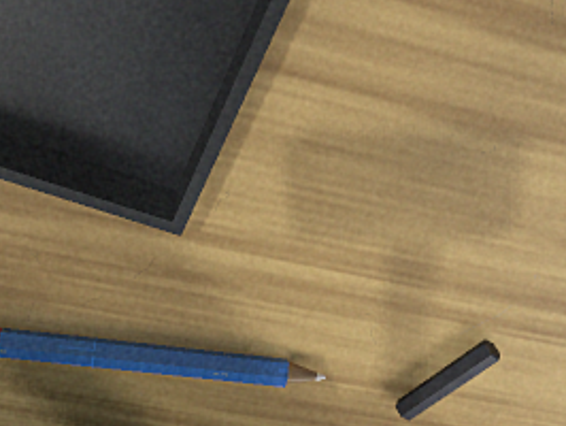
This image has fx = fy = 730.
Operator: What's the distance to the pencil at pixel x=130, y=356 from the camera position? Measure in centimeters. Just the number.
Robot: 23.2
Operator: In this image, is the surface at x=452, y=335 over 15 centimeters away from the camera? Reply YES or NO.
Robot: YES.
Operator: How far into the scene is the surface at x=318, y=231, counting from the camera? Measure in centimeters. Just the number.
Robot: 21.5
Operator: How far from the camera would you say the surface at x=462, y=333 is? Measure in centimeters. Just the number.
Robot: 24.4
